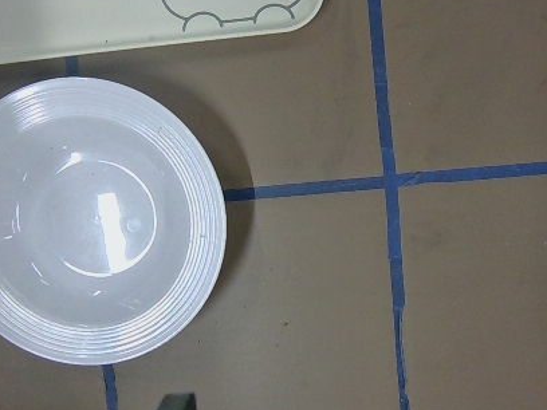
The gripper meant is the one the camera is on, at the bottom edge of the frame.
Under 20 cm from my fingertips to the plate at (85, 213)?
no

